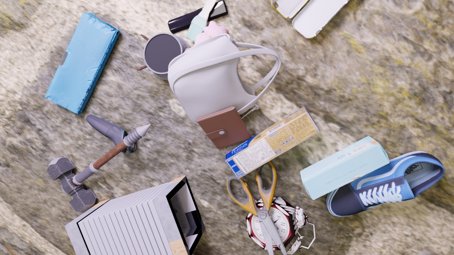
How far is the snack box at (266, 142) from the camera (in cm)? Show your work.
Edges: (229, 167), (312, 117)
Real size ≈ 21.1 cm
Apparent size = sqrt((312 - 229)^2 + (167 - 117)^2) = 97 px
Focal length ≈ 330 px
Distance = focal length * real size / apparent size = 330 * 21.1 / 97 = 71.8 cm
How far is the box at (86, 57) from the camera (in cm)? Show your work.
Edges: (102, 21), (62, 106)
Real size ≈ 22.4 cm
Apparent size = sqrt((102 - 62)^2 + (106 - 21)^2) = 94 px
Distance = focal length * real size / apparent size = 330 * 22.4 / 94 = 78.6 cm
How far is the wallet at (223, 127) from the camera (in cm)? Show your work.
Edges: (206, 135), (243, 121)
Real size ≈ 8.6 cm
Apparent size = sqrt((243 - 206)^2 + (135 - 121)^2) = 40 px
Distance = focal length * real size / apparent size = 330 * 8.6 / 40 = 71.0 cm
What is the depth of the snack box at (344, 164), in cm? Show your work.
Edges: (304, 186), (382, 147)
Real size ≈ 18.5 cm
Apparent size = sqrt((382 - 304)^2 + (186 - 147)^2) = 87 px
Distance = focal length * real size / apparent size = 330 * 18.5 / 87 = 70.2 cm
